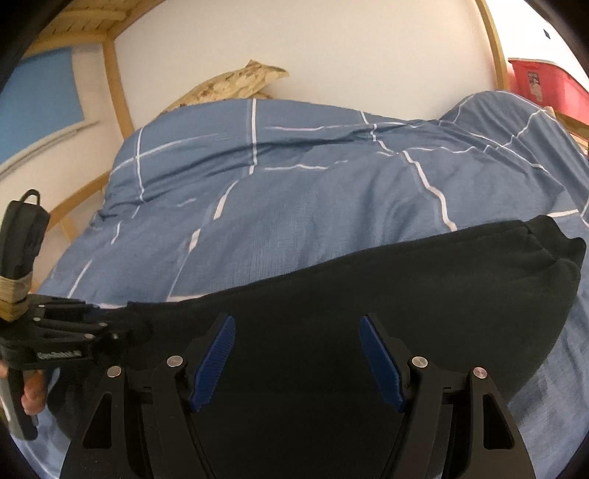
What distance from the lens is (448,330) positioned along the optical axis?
110 millimetres

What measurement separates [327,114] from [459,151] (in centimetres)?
37.8

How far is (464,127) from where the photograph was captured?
477mm

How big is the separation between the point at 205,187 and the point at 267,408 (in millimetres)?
452

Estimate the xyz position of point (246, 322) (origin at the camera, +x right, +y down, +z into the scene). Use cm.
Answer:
(-3.5, 4.6, 14.6)

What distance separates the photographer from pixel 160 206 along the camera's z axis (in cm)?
44.4

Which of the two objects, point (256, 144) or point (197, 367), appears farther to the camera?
point (256, 144)

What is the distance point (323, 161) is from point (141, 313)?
1.290ft

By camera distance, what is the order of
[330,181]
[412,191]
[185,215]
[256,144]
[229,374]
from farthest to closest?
[256,144], [185,215], [330,181], [412,191], [229,374]

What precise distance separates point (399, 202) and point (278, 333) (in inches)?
7.92

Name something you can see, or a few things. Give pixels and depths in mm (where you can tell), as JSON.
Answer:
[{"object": "dark pants", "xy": [368, 287], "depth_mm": 149}, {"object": "red box", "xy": [545, 88]}, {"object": "patterned pillow", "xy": [236, 85], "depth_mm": 479}]

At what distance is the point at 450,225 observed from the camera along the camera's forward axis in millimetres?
201

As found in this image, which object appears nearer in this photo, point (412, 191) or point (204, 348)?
point (204, 348)

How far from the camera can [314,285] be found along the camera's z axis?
16.0 centimetres

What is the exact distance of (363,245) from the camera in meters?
0.209

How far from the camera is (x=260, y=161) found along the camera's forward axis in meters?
0.502

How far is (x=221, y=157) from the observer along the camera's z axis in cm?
49.9

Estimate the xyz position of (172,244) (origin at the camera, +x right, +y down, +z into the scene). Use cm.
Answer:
(-17.2, -1.2, 27.7)
